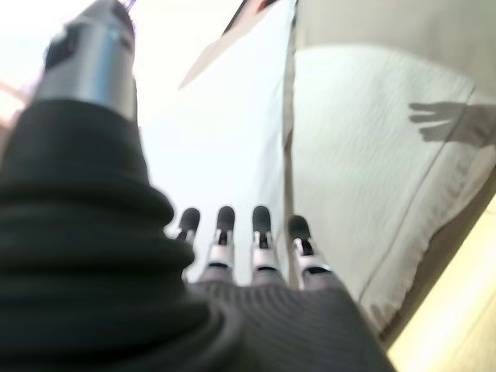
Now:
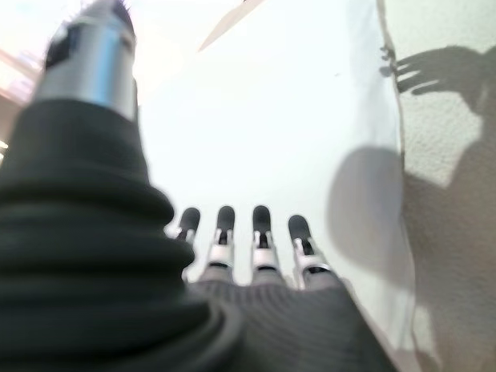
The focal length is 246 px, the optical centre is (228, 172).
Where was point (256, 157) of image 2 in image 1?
[208, 188]
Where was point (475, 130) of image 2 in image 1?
[339, 169]
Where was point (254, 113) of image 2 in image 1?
[210, 152]
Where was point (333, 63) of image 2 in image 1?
[260, 118]
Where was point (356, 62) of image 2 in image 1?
[274, 118]
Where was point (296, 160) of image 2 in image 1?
[233, 191]
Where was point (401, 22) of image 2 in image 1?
[304, 87]
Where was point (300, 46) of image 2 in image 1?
[241, 101]
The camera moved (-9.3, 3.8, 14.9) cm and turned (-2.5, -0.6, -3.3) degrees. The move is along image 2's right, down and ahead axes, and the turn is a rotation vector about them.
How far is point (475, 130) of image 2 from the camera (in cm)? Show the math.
Same point in image 1: (339, 169)
Lens distortion: too large to triangulate
Depth by eye ≈ 31.0 cm
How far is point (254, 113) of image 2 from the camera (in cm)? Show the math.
Same point in image 1: (210, 152)
Lens distortion: small
With the camera's turn undone = (210, 152) rotated by (2.5, 0.6, 3.3) degrees = (214, 140)
Disparity in x = 214 - 254 = -40 px
Pixels from centre = 214 - 228 = -14 px
Depth = (focal length * move right - pixels from centre * move ahead) / disparity = (246 * (-9.3) - (-14) * 14.9) / (-40) = (-2287.8 - (-208.6)) / (-40) = -2079.2 / (-40) = 52.0 cm
